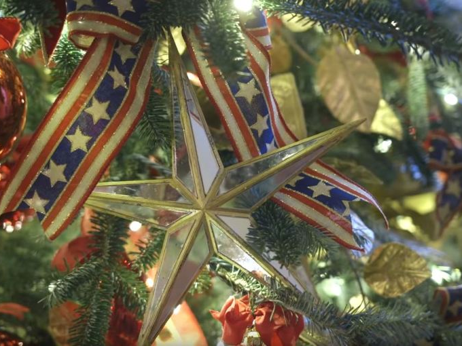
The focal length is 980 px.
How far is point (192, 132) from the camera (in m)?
0.822
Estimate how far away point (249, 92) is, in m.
0.854
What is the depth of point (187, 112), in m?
0.825
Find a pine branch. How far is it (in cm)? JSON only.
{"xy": [286, 236], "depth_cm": 82.7}
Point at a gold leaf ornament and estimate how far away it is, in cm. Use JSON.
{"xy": [349, 85], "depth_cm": 107.5}
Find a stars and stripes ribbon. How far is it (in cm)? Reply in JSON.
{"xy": [272, 132], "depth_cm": 85.5}
